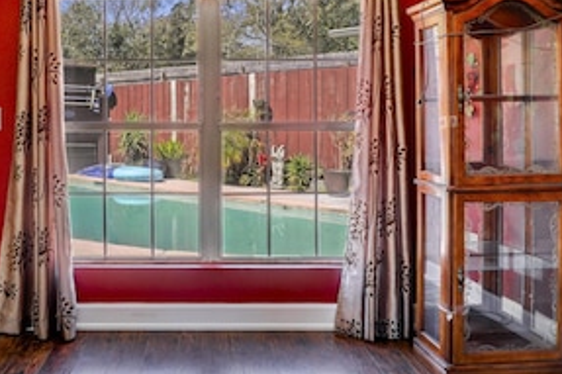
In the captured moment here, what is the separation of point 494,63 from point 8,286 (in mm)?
2626

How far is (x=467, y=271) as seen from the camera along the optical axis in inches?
114

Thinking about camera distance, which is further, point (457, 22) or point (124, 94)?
point (124, 94)

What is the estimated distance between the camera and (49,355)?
2898 millimetres

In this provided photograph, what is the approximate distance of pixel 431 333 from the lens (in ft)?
10.1

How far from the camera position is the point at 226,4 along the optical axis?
324 centimetres

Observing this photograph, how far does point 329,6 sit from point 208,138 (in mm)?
997

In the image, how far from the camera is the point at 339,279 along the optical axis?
3.42 m

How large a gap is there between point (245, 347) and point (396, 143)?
4.24 ft

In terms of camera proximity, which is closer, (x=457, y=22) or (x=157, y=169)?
(x=457, y=22)

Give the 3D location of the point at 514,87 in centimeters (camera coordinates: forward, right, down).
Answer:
(289, 103, -47)

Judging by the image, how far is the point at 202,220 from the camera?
133 inches

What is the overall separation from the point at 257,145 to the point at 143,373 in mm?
1336

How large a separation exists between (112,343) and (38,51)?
1.56 m

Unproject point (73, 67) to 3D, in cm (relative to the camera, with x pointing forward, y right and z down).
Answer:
(318, -117, -67)

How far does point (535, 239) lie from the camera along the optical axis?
2945 millimetres

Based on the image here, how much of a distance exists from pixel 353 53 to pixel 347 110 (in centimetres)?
32

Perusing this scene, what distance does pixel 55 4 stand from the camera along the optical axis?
2929mm

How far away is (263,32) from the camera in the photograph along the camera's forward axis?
3298 millimetres

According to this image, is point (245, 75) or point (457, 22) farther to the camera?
point (245, 75)

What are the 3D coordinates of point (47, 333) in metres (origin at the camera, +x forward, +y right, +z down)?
(3.07, -1.22, 0.76)
